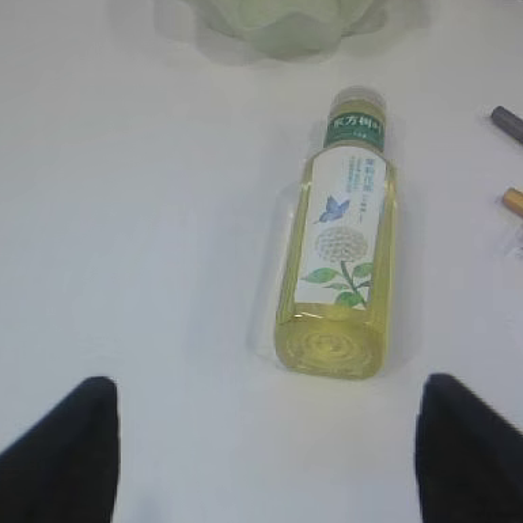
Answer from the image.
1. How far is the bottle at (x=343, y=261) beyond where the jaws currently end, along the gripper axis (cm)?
23.2 cm
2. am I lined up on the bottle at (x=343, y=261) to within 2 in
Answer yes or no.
No
